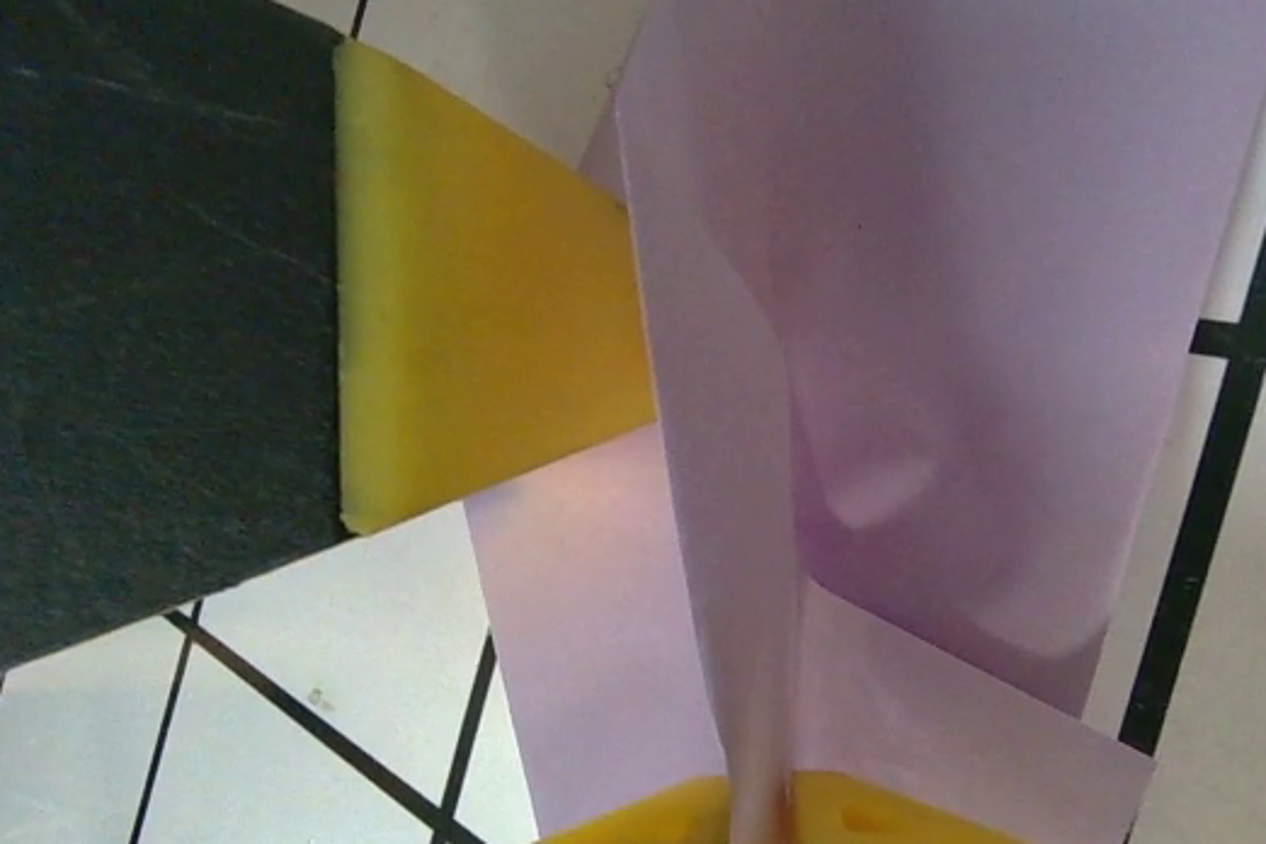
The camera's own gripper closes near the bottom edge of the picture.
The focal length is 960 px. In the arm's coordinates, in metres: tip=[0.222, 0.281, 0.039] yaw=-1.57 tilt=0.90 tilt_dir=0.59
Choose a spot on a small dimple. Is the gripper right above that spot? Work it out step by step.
Small dimple: at (876, 474)
Where the gripper would land: (898, 800)
Offset right in the image ≈ 0.001 m
Offset up in the image ≈ 0.040 m
Image right, in the arm's axes = (cos(yaw), sin(yaw)) = (cos(-1.57), sin(-1.57)) = (0.001, -1.000)
Image up, in the arm's axes = (-sin(yaw), cos(yaw)) = (1.000, 0.001)
Move = offset right × image right + offset up × image up = 0.001 × (0.001, -1.000) + 0.040 × (1.000, 0.001) = (0.040, -0.001) m
Target = tip + move = (0.222, 0.281) + (0.040, -0.001) = (0.262, 0.280) m
Length of the move = √(0.040² + (-0.001)²) = 0.040 m
Lined up (within 0.02 m)? 0.040 ≥ 0.02, so no
